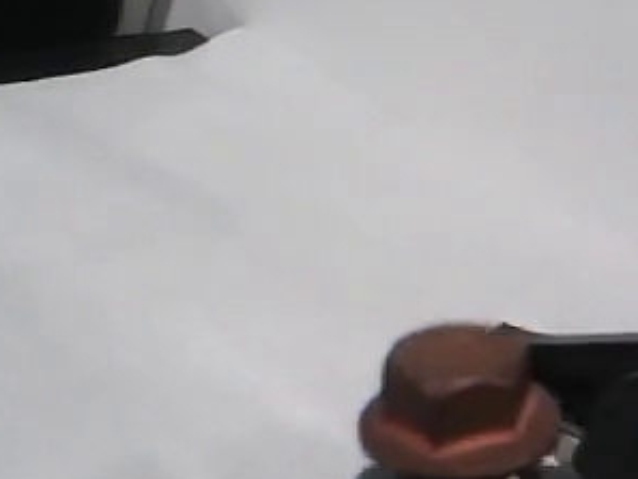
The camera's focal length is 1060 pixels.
Q: Which is nearer to us in this shot, the spot at pixel (44,112) or the copper-coloured bolt at (456,413)?
A: copper-coloured bolt at (456,413)
Q: What's the distance from my viewpoint to the spot at pixel (340,368) in m? Roughly is fine. Just the number.
A: 0.50
Q: What distance separates the spot at pixel (13,13) from the camera in m? Roughly is fine. Just the number.
A: 0.71
Q: How far away does the spot at pixel (18,144) sit from the point where this was shot in m? Roughly is fine. Just the number.
A: 0.58
Q: What's the 3D distance the copper-coloured bolt at (456,413) to the spot at pixel (18,144) in m? Roughly is fine. Just the number.
A: 0.51
Q: So how far away from us is the spot at pixel (265,102) in this picture in m? Roughly is fine. Just the number.
A: 0.75
Q: Estimate the distance from the camera to the spot at pixel (263,3). In m, please. Roughly is fine. Just the number.
A: 0.82
Q: Estimate the camera's range to the spot at pixel (508,18). In m, please. Roughly is fine. Just the number.
A: 0.73
